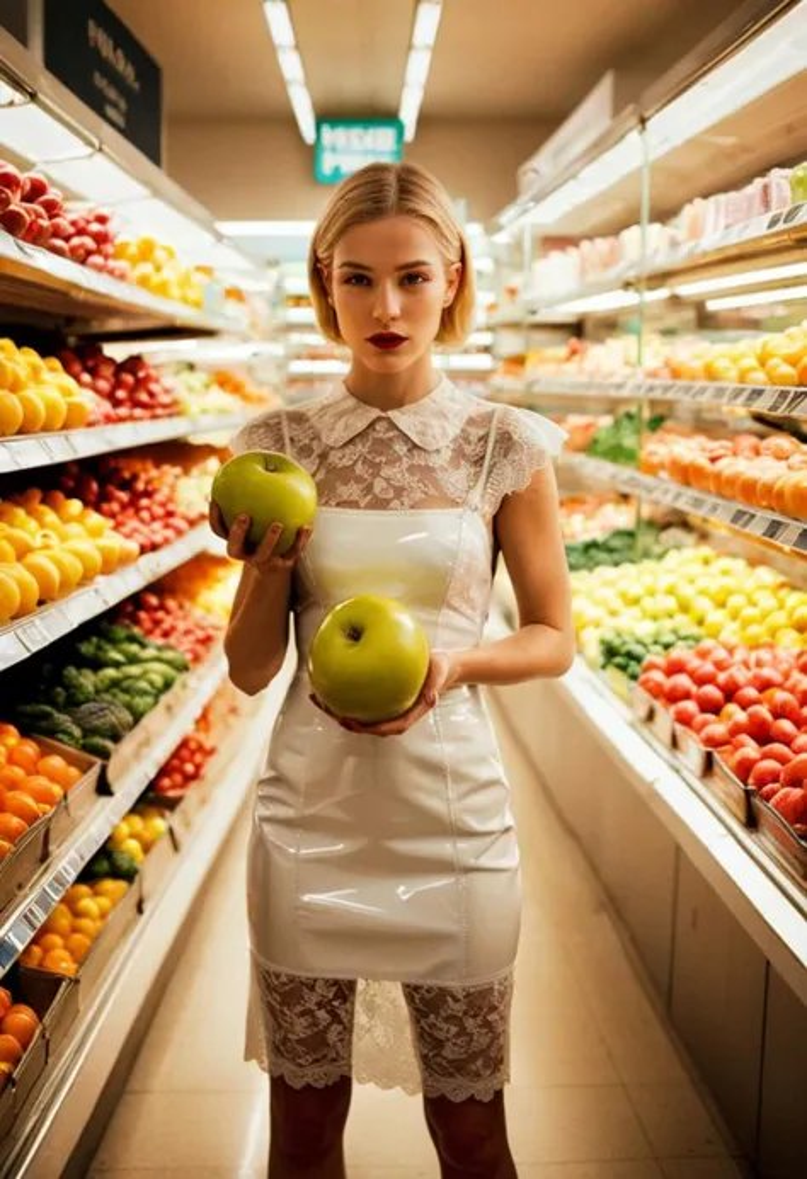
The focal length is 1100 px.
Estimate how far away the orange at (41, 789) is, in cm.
241.8
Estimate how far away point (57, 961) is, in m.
2.478
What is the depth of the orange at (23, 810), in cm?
228.7
